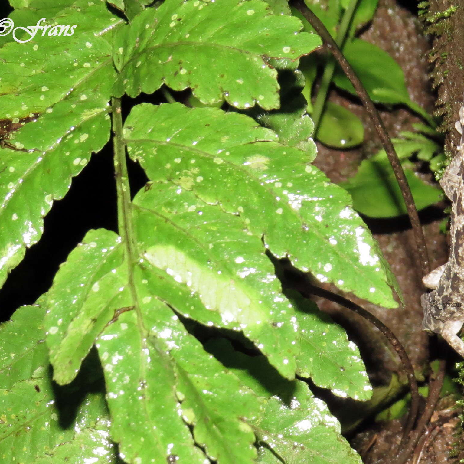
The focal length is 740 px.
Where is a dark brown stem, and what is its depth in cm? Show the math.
Location: (377, 324)
Edge pixels: (301, 280), (419, 394)
Apparent size = √((419 - 301)² + (394 - 280)²) = 164 px
True size ≈ 6.9 cm
Depth = focal length · true size / apparent size = 740 · 6.9 / 164 = 31.1 cm
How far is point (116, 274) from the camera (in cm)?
20.8
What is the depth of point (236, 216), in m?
0.215
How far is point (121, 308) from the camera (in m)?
0.203
